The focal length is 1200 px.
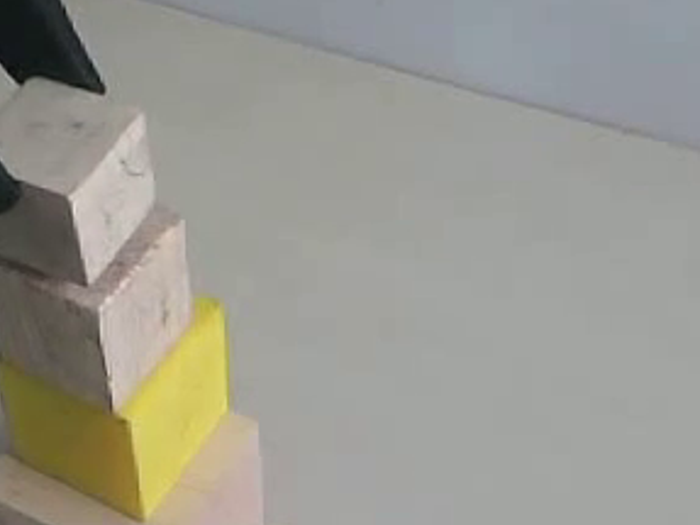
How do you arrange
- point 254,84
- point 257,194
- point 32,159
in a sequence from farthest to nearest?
1. point 254,84
2. point 257,194
3. point 32,159

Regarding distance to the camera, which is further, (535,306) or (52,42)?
(535,306)

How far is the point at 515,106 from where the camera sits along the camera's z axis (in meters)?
0.756

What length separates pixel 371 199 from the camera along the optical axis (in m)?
0.692

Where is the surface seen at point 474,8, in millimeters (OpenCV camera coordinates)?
(73, -150, 732)

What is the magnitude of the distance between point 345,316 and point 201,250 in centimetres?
9.4

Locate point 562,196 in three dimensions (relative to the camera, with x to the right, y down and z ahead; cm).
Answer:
(11.8, -3.7, 69.4)

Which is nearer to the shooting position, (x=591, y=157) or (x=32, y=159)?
(x=32, y=159)

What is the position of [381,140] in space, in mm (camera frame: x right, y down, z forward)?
(19, -73, 732)

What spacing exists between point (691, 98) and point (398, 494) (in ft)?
1.003

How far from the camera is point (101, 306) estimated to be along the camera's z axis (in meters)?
0.356

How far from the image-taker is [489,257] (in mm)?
657

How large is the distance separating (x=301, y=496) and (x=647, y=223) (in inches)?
10.27

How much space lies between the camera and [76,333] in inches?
14.48

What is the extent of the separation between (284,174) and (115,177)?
0.360 m

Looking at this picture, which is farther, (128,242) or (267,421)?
(267,421)

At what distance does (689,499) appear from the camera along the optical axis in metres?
0.545

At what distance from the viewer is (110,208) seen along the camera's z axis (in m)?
0.356

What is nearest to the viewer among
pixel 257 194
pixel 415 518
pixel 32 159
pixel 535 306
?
pixel 32 159

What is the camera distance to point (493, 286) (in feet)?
2.105

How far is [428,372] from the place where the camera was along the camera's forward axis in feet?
1.957

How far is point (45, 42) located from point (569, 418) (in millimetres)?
323

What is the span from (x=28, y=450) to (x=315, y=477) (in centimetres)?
15.4
